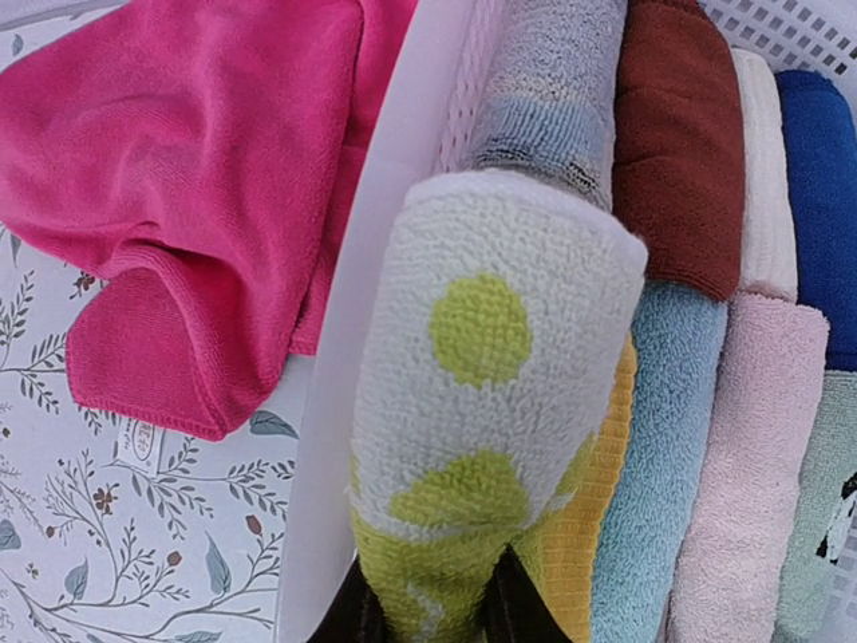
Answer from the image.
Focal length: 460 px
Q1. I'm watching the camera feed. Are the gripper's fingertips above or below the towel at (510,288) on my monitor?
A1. In the picture, the gripper's fingertips are below the towel at (510,288).

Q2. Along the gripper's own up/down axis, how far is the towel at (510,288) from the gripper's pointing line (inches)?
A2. Go 2.6 inches up.

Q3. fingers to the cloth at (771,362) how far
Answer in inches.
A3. Close to 5.4 inches.

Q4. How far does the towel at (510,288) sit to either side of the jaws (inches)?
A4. That's 0.4 inches to the right.

